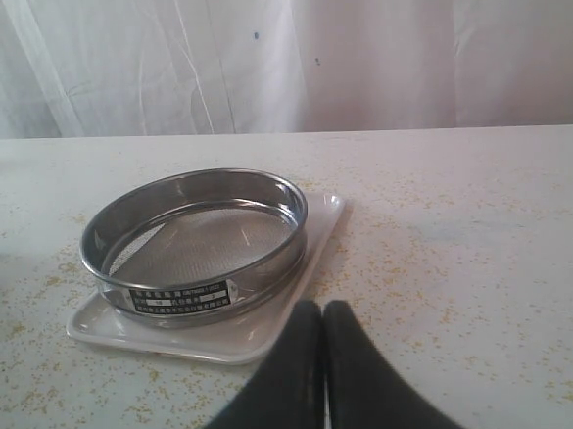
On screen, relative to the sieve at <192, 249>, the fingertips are lower.
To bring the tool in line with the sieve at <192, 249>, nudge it left.
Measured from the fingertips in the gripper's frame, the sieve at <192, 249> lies 0.12 metres left, 0.14 metres down and 0.35 metres forward.
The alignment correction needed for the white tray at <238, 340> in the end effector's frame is 0.06 metres left and 0.15 metres down.
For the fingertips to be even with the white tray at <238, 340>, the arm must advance 0.22 metres.
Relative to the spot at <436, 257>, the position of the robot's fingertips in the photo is lower.
